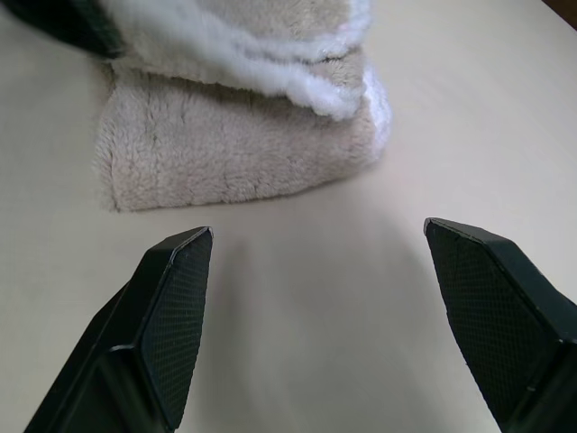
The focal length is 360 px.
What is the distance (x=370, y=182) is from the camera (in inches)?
6.05

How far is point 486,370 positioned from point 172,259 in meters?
0.067

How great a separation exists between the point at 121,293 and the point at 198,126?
0.259ft

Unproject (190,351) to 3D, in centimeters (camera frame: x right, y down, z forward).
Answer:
(-2.1, 3.0, 7.8)

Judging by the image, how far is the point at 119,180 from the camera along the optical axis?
121mm

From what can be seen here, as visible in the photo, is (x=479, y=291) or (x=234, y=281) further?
(x=234, y=281)

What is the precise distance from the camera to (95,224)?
0.380 ft

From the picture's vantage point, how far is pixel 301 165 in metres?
0.139

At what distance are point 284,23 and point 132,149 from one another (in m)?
0.066

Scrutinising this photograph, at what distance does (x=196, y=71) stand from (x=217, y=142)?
0.090 ft

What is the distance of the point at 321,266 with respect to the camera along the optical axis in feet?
0.424

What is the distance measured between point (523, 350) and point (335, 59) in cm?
10.0

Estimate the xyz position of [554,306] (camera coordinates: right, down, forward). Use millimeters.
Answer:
(46, 15, 60)

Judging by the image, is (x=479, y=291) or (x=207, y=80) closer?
(x=479, y=291)

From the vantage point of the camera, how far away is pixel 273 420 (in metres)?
0.100

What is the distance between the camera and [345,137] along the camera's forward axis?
143 mm

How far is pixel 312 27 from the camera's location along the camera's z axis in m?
0.114

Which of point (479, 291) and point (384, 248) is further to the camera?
point (384, 248)

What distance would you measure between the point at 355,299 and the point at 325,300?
11 millimetres

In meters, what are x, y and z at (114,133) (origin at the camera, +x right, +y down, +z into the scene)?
(-0.060, -0.029, 0.124)

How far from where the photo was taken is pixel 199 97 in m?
0.132
